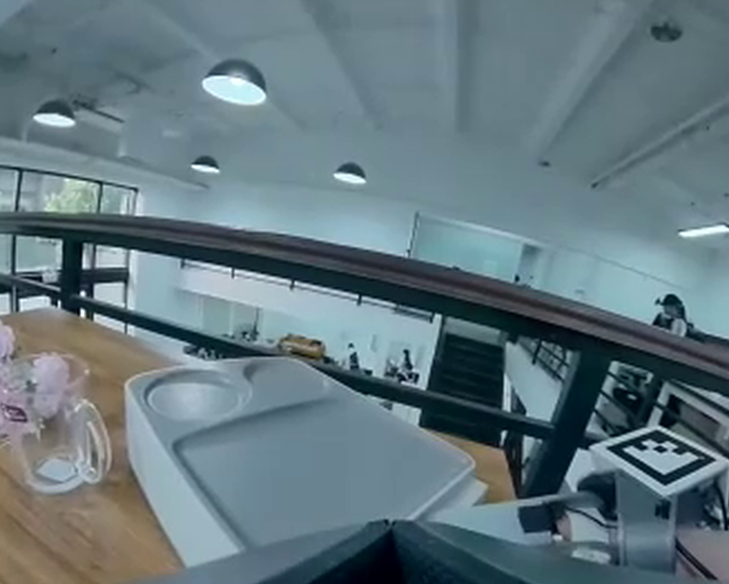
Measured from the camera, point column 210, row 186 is 6.74 m away.
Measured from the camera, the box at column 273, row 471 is 0.20 m away.
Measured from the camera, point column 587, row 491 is 0.15 m away.
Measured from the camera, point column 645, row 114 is 3.42 m away.
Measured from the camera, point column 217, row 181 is 6.70 m away.
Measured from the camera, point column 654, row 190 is 4.79 m away.
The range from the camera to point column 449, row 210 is 5.85 m.
